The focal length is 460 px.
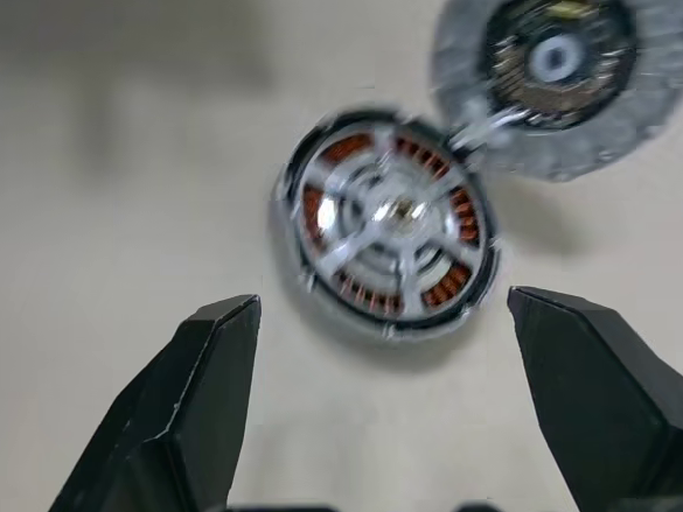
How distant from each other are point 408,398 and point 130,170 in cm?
13.8

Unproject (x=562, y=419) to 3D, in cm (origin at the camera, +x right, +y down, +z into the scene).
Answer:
(3.9, 2.9, 8.2)

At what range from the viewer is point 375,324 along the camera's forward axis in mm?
168

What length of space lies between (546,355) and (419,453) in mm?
107

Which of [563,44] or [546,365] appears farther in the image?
[563,44]

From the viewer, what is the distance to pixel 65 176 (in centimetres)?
16.0

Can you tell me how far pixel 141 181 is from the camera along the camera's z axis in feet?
0.55

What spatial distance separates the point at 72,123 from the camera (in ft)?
0.54

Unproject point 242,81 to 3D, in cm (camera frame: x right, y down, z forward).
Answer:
(-4.3, -7.5, 19.6)

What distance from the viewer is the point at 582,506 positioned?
7.5 centimetres

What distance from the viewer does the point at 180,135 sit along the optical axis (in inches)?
7.05

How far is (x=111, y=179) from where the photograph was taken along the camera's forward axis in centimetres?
16.5

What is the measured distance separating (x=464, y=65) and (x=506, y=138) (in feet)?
0.11

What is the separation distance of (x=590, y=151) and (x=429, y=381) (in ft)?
0.37

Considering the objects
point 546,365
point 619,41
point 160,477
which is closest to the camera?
point 160,477

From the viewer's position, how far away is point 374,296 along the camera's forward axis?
168 millimetres

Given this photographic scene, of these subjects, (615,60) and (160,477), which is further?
(615,60)
